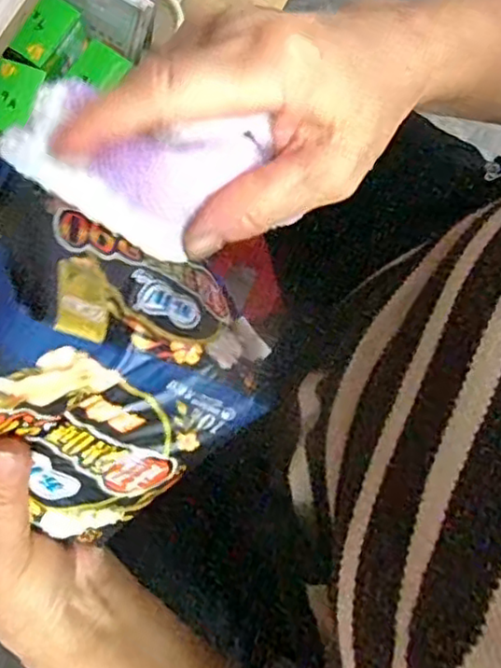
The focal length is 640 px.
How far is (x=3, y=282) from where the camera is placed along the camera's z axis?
18.7 cm

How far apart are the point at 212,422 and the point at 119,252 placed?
73mm

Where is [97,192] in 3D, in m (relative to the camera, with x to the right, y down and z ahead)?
(-0.051, -0.047, 0.200)

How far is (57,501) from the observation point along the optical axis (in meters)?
0.261

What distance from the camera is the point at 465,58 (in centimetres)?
23.5

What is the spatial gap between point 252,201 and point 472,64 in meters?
0.106

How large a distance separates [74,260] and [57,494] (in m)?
0.101

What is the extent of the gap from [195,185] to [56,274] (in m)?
0.053

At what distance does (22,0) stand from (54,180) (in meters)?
0.216

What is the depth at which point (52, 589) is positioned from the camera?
28.0 cm

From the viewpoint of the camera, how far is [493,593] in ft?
0.749

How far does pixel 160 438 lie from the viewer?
0.814ft

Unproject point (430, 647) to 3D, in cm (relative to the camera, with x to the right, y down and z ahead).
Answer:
(5.1, 9.0, 23.1)

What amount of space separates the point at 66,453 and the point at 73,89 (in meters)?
0.136

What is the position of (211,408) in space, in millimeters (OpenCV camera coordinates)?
(-16, 24, 246)

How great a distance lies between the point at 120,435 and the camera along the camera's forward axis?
244 mm

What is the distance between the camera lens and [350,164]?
206 mm

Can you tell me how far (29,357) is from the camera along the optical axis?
0.198 m
